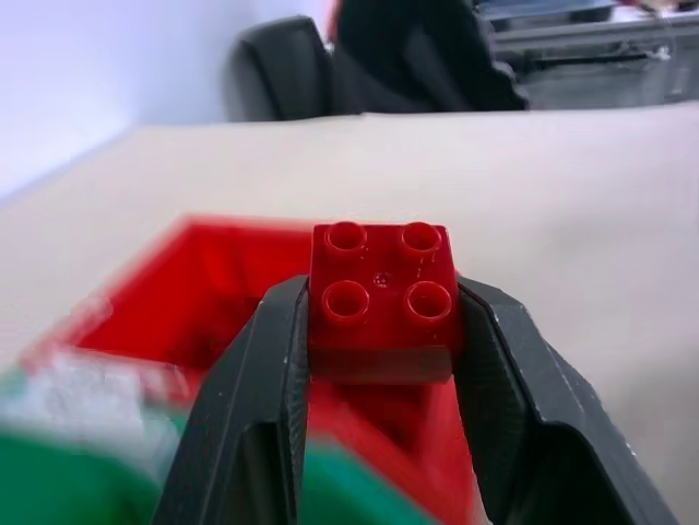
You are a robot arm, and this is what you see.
Question: Where in the image do you see the red block, and how far from the camera (in inches)?
Answer: (381, 301), 3.6 inches

